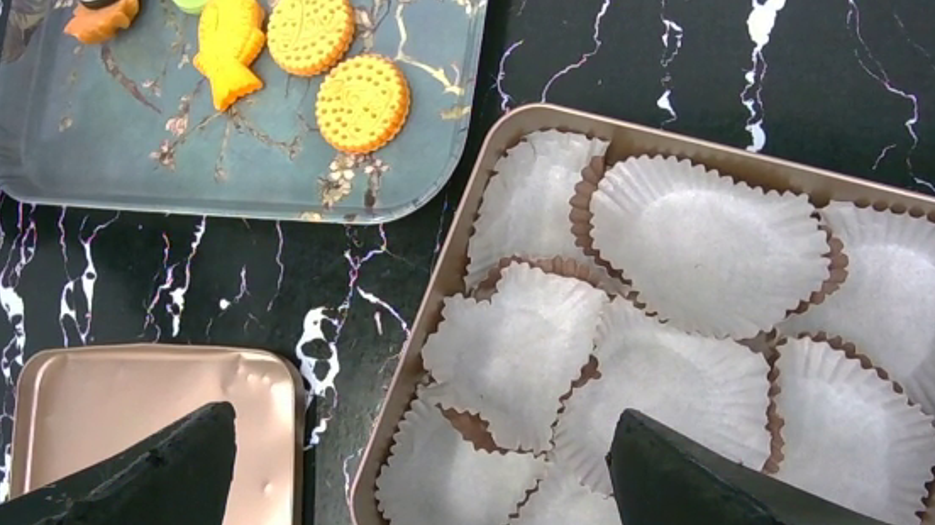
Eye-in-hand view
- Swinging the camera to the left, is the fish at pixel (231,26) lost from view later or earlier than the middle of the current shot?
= later
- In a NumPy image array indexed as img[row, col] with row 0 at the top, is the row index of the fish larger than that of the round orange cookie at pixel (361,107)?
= no
